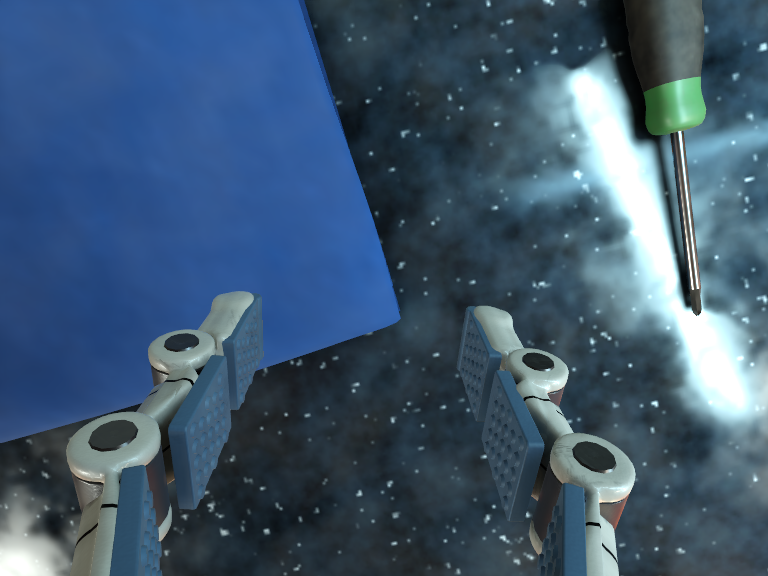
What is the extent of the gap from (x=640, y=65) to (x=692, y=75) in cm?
2.5

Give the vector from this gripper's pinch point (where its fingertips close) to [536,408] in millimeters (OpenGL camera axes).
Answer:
(39, -6, 33)

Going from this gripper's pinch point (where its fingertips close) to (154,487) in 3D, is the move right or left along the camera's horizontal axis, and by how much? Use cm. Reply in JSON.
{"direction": "left", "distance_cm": 3.6}

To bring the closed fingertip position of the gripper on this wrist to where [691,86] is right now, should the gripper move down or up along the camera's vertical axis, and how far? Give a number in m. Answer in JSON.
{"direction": "up", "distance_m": 0.123}

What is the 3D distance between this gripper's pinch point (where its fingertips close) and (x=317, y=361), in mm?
161

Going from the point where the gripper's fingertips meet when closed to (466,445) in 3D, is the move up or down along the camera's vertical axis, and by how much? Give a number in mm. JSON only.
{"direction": "down", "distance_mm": 75}

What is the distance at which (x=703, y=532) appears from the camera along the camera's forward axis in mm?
294

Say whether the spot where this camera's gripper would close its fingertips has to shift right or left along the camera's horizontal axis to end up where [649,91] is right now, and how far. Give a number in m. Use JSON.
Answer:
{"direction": "right", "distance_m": 0.147}

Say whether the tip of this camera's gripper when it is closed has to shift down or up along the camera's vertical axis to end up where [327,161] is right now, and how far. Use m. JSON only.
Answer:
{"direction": "up", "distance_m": 0.088}

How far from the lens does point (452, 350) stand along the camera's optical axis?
0.952 ft

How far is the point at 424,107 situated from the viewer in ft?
0.911

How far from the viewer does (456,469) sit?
297 mm

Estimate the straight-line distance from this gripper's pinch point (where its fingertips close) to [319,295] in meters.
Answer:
0.131

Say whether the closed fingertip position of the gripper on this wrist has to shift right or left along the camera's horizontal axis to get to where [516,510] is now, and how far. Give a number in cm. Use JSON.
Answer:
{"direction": "right", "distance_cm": 3.4}

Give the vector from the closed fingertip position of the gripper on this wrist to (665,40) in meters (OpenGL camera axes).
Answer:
(0.146, 0.143, -0.104)

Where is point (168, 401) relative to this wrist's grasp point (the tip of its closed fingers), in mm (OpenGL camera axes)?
(-38, -3, 39)

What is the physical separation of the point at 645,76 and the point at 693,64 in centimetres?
2.1

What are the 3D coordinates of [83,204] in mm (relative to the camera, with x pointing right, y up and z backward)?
(-169, 47, -274)

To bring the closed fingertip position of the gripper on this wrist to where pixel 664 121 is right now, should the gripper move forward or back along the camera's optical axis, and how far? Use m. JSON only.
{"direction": "forward", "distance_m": 0.115}

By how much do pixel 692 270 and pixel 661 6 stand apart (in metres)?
0.137
